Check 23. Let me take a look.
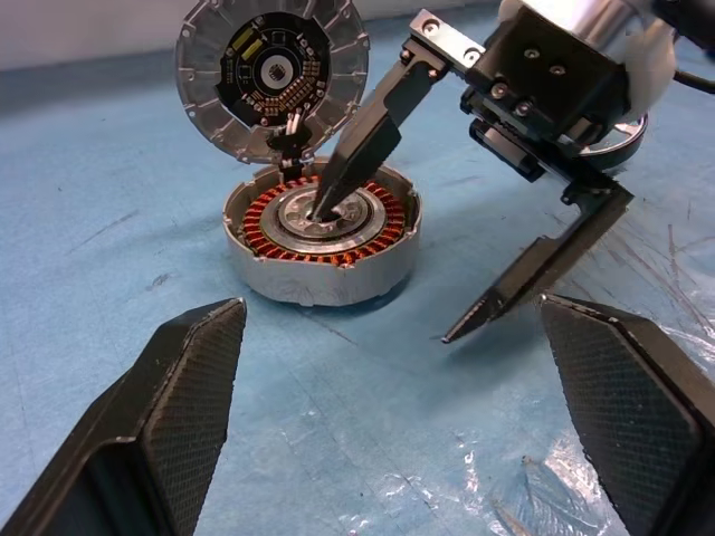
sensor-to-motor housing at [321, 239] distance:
19 cm
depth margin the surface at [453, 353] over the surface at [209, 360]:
10 cm
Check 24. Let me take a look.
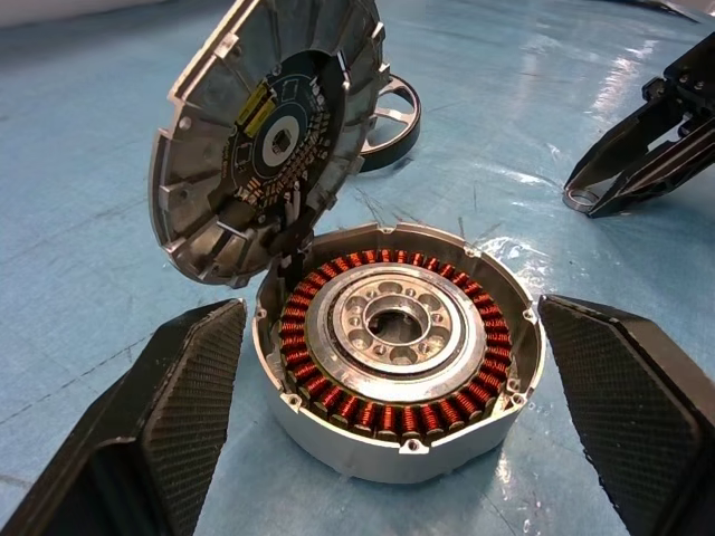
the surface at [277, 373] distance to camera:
14 cm
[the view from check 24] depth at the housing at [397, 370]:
13 cm
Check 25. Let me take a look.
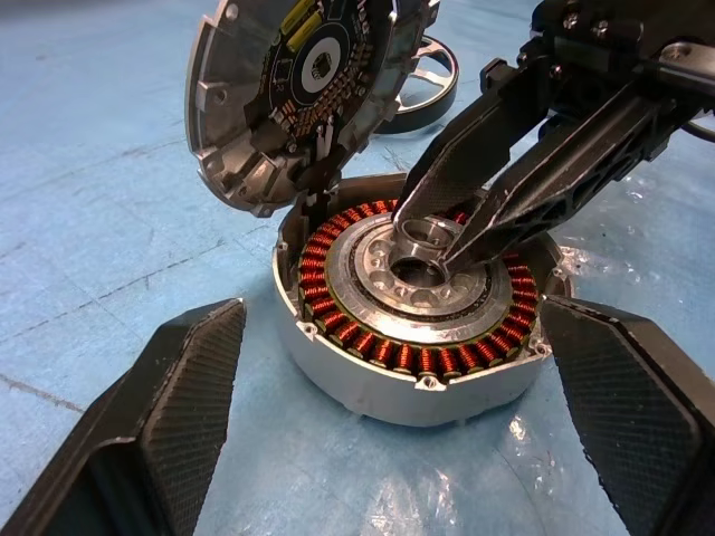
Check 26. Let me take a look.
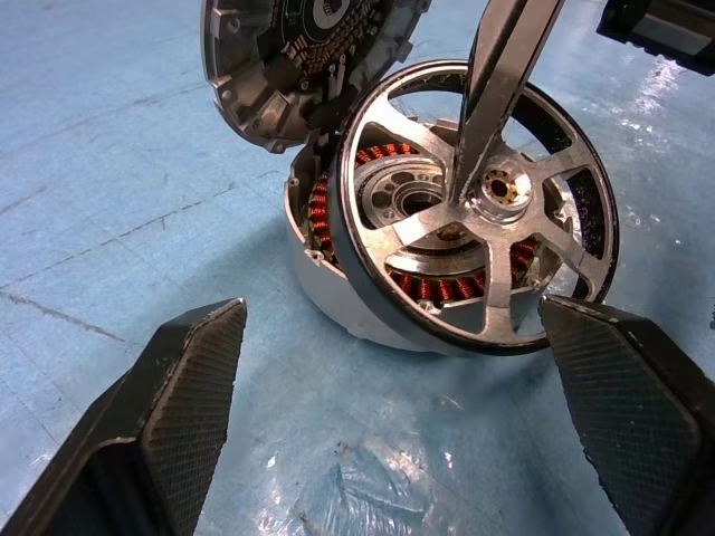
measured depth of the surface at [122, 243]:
16 cm
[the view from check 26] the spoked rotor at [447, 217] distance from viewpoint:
11 cm
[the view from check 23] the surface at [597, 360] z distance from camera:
8 cm
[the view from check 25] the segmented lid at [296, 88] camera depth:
11 cm
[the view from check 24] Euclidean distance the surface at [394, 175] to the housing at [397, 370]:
15 cm
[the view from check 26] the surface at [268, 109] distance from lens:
12 cm
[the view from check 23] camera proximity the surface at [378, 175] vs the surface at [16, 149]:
The surface at [378, 175]
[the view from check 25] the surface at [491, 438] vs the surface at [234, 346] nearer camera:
The surface at [234, 346]
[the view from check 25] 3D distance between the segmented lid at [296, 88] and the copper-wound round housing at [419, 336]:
7 cm
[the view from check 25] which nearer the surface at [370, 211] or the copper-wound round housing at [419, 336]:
The copper-wound round housing at [419, 336]
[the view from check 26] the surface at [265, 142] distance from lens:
13 cm
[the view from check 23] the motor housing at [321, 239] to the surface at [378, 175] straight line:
5 cm
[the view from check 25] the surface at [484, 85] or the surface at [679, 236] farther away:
The surface at [679, 236]
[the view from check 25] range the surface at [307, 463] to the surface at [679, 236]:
20 cm
